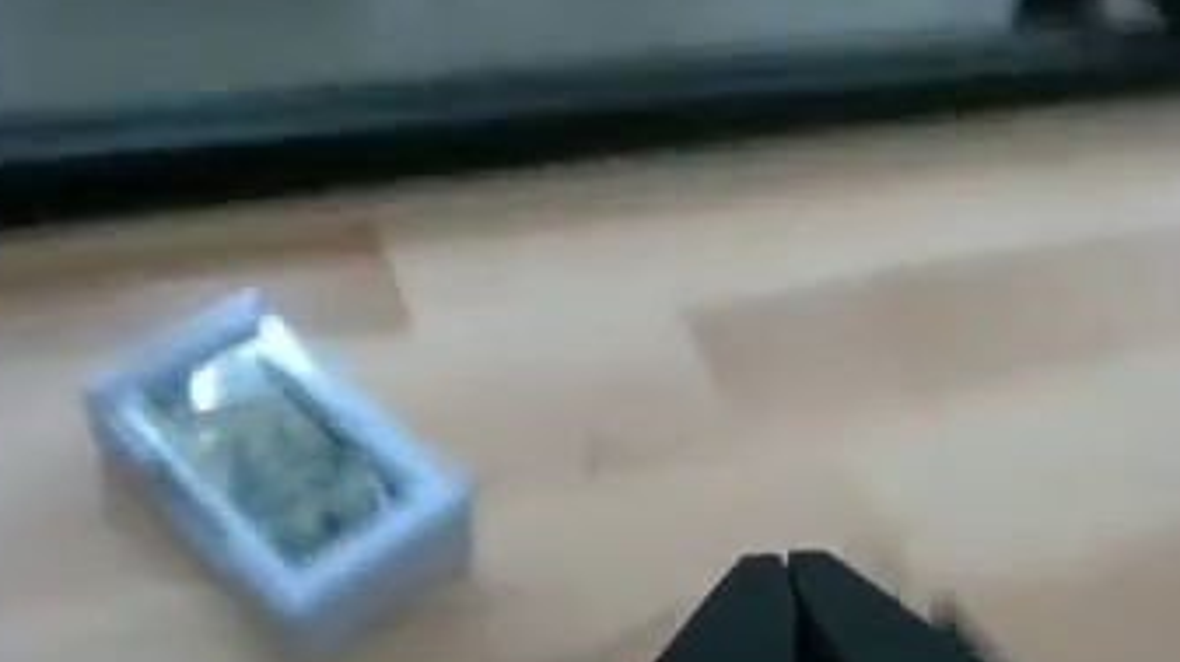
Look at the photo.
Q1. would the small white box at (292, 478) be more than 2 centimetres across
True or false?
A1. true

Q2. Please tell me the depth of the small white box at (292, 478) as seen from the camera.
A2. 18 centimetres or so.

